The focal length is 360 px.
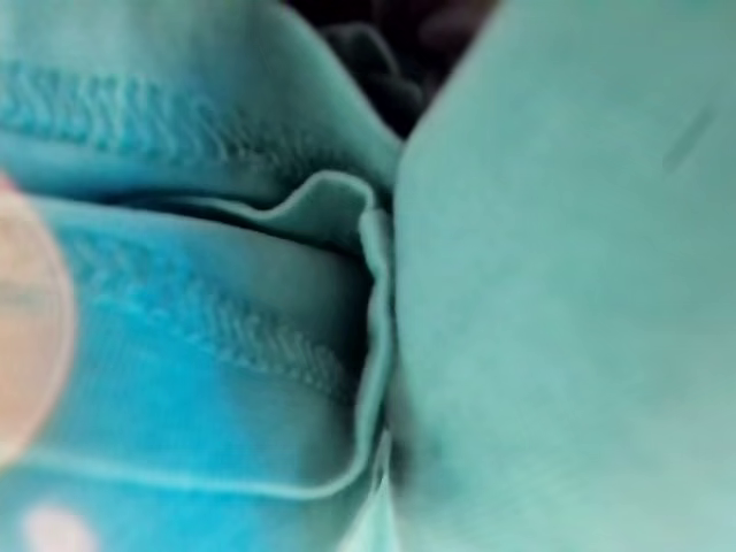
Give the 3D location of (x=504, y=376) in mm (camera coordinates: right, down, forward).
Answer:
(26, 16, 73)

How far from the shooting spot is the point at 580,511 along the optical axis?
6.8cm

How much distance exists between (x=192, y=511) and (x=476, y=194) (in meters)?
0.070

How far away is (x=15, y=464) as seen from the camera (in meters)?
0.077

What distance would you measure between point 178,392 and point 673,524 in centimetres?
9.3

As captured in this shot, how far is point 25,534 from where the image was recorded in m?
0.041

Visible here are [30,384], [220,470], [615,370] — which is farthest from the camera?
[30,384]

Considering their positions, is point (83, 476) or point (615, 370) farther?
point (83, 476)

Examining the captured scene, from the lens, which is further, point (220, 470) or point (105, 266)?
point (105, 266)

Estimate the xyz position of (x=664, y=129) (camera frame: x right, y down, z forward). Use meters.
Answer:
(0.023, -0.013, 0.028)

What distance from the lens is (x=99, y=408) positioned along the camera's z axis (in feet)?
0.279

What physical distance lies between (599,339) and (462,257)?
37 millimetres

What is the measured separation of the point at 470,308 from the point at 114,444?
0.281ft

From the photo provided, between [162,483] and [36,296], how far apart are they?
0.069 metres

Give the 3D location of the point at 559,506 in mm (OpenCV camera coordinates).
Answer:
(36, 41, 70)

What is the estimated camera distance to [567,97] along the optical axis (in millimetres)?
32

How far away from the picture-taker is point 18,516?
0.079 m

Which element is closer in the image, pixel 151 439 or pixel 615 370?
pixel 615 370

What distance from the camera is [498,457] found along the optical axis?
7.8 centimetres

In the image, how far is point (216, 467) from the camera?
0.201 feet

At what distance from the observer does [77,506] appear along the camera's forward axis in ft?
0.266

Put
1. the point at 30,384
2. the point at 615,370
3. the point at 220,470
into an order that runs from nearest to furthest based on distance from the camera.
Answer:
1. the point at 615,370
2. the point at 220,470
3. the point at 30,384

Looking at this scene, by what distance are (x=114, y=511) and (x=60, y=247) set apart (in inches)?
2.52
